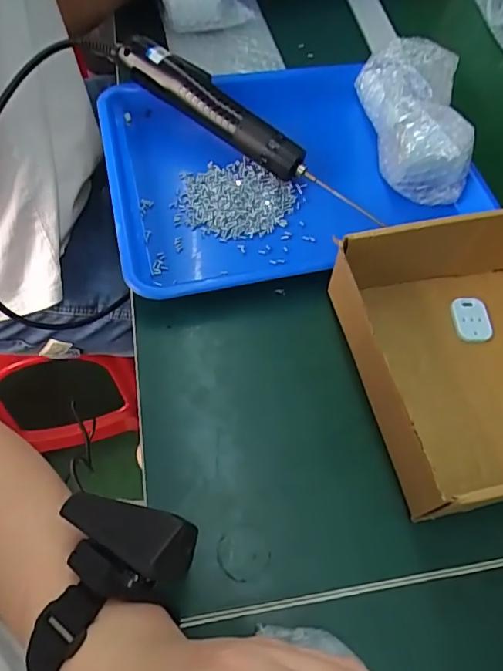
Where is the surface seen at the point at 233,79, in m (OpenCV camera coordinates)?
(-0.018, -0.261, 0.519)

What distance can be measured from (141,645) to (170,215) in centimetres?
33.9

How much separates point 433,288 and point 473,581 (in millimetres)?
226

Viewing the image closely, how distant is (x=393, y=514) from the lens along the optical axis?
0.348 metres

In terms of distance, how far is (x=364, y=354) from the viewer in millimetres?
352

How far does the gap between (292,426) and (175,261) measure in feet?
0.573

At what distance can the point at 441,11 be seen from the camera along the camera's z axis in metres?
0.883

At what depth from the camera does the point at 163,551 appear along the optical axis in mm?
236

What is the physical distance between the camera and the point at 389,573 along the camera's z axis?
0.328m

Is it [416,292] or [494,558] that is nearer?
[494,558]

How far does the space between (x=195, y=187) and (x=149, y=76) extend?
4.42 inches

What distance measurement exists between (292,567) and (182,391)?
0.142 meters

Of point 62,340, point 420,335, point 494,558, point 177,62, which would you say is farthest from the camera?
point 62,340

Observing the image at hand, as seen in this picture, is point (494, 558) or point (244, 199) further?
point (244, 199)

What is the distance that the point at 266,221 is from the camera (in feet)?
1.526

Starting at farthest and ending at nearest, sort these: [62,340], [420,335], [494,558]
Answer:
[62,340]
[420,335]
[494,558]

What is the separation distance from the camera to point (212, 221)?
456 millimetres

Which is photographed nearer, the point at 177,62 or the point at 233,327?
the point at 233,327

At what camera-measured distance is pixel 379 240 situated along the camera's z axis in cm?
38.5

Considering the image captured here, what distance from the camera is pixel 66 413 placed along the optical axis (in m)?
0.989

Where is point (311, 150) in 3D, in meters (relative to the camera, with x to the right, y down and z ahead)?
(0.062, -0.192, 0.529)

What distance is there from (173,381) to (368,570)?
184mm

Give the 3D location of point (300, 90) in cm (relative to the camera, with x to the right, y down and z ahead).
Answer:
(5.0, -25.2, 52.6)
